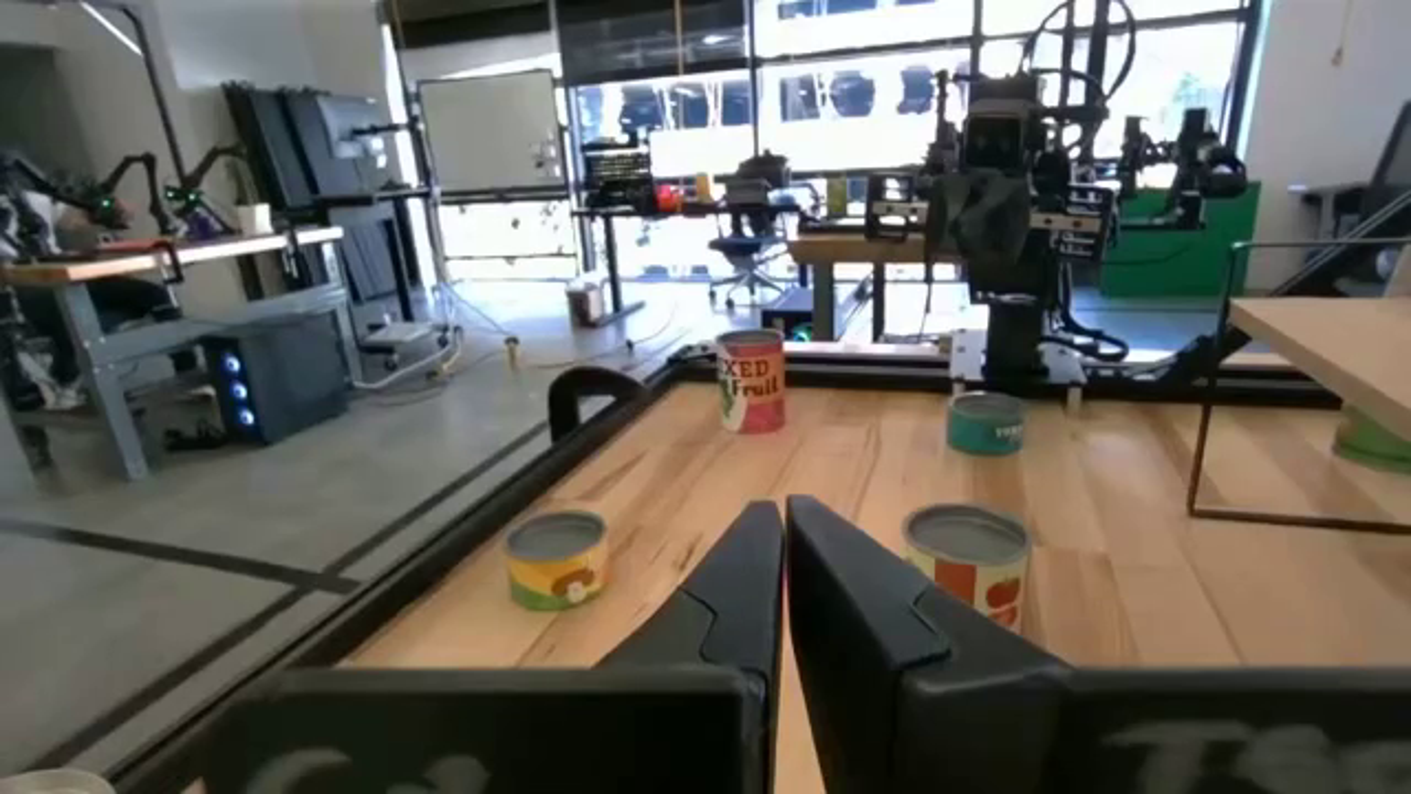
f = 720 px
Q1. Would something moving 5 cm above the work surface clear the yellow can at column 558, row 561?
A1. yes

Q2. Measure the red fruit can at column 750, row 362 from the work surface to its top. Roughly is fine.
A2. approximately 8 cm

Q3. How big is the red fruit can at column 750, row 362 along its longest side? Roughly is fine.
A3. approximately 10 cm

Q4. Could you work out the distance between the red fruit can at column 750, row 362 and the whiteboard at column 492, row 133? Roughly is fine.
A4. approximately 431 cm

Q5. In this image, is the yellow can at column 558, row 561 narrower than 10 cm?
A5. yes

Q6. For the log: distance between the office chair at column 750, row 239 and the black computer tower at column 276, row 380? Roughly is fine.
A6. approximately 247 cm

